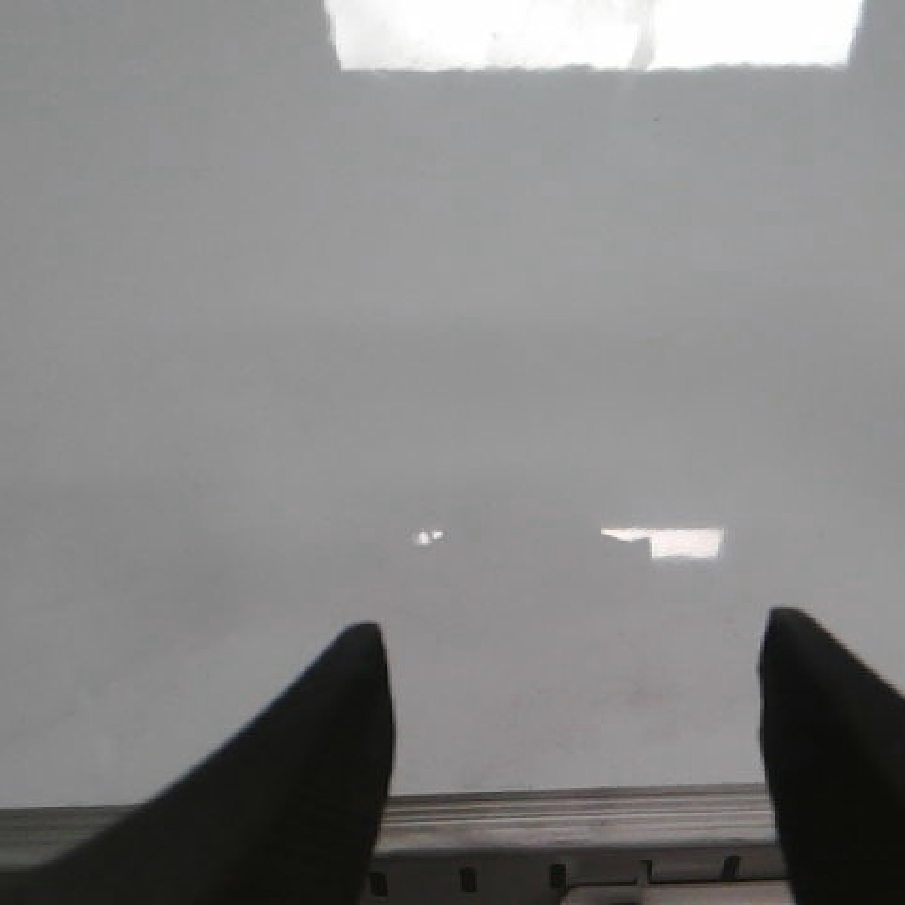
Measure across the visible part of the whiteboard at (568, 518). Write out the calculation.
Actual size ≈ 24.3 cm
Endpoints: (568, 70), (568, 787)
Size in pixels = 787 - 70 = 717 px
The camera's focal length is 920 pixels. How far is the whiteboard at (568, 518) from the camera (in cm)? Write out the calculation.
Distance from the camera = focal length × actual size / size in pixels = 920 × 24.3 / 717 = 31.2 cm
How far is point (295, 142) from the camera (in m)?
0.31
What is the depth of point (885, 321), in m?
0.32
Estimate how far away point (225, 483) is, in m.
0.31
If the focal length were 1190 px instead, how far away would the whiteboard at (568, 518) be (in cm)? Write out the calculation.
Distance from the camera = focal length × actual size / size in pixels = 1190 × 24.3 / 717 = 40.3 cm
